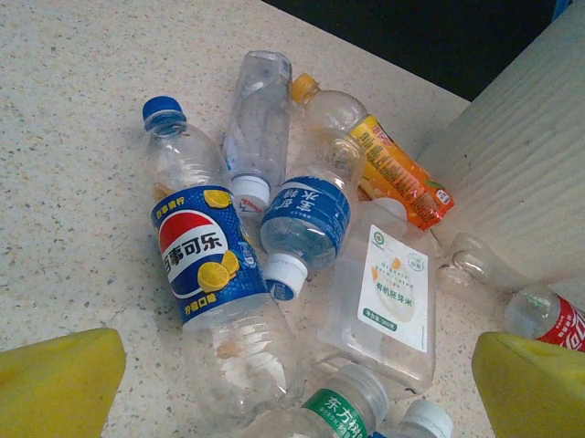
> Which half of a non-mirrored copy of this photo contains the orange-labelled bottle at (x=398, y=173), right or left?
Right.
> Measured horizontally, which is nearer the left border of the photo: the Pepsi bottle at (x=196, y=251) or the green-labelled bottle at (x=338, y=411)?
The Pepsi bottle.
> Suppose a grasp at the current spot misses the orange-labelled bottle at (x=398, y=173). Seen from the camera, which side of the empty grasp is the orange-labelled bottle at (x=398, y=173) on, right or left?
Right.
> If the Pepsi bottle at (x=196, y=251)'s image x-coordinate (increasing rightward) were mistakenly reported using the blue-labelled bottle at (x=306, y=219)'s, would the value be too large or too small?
Too large.
